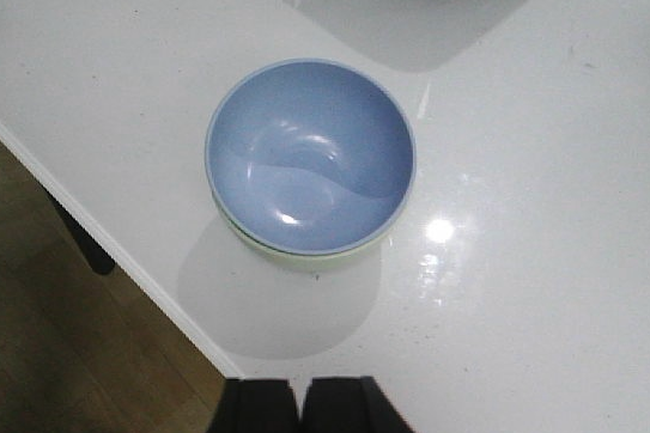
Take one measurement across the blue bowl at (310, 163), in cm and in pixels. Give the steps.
Actual size ≈ 13.2 cm
Edges: (206, 157), (413, 157)
Apparent size = 413 − 206 = 207 px
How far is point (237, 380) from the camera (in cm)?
11.2
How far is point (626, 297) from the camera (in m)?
0.40
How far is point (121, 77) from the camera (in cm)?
50.7
